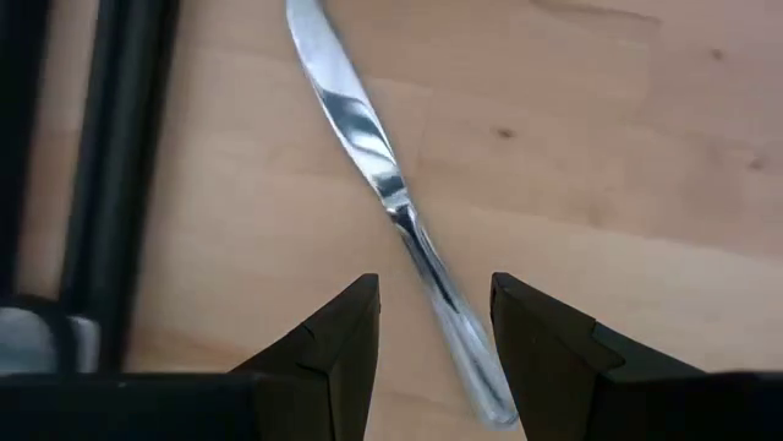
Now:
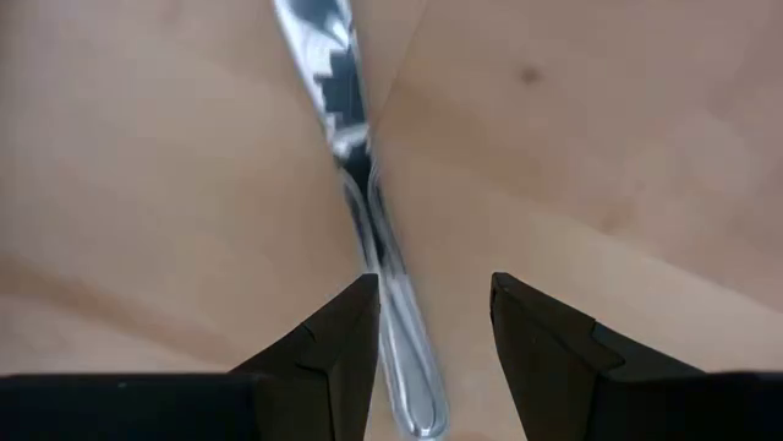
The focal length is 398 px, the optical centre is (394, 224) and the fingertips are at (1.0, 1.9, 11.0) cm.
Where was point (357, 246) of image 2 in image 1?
[417, 275]
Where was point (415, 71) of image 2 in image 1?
[429, 149]
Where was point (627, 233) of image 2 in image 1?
[611, 222]
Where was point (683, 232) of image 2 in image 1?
[653, 211]
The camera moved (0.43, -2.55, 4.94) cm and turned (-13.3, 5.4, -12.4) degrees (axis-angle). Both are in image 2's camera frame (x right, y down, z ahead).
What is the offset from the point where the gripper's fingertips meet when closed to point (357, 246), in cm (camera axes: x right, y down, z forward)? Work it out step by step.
Match in image 1: (417, 275)
Lens distortion: small
With the camera's turn undone = (417, 275) rotated by (13.3, -5.4, 12.4) degrees = (378, 183)
Parallax in y = 183 - 246 = -63 px
Pixels from centre = 183 - 224 = -41 px
Depth = (focal length * move down - pixels from centre * move ahead) / parallax = (398 * (-2.55) - (-41) * 4.94) / (-63) = (-1014.9 - (-202.54)) / (-63) = -812.36 / (-63) = 12.9 cm
Right of the camera = (x - centre x) * depth / focal length = (357 - 394) * 12.9 / 398 = -1.2 cm
Down from the camera = (y - centre y) * depth / focal length = (246 - 224) * 12.9 / 398 = 0.7 cm
From the fingertips = (right, down, depth) - fingertips = (-1.2, 0.7, 12.9) - (1.0, 1.9, 11.0) = (-2.2, -1.2, 1.9) cm
Between the fingers? no
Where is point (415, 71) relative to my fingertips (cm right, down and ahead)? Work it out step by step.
Match in image 1: (429, 149)
Lens distortion: small
With the camera's turn undone = (429, 149) rotated by (13.3, -5.4, 12.4) degrees = (419, 55)
Parallax in y = 55 - 71 = -16 px
Pixels from centre = 55 - 224 = -169 px
Depth = (focal length * move down - pixels from centre * move ahead) / parallax = (398 * (-2.55) - (-169) * 4.94) / (-16) = (-1014.9 - (-834.86)) / (-16) = -180.04 / (-16) = 11.3 cm
Right of the camera = (x - centre x) * depth / focal length = (415 - 394) * 11.3 / 398 = 0.6 cm
Down from the camera = (y - centre y) * depth / focal length = (71 - 224) * 11.3 / 398 = -4.3 cm
From the fingertips = (right, down, depth) - fingertips = (0.6, -4.3, 11.3) - (1.0, 1.9, 11.0) = (-0.4, -6.2, 0.3) cm
Between the fingers? no
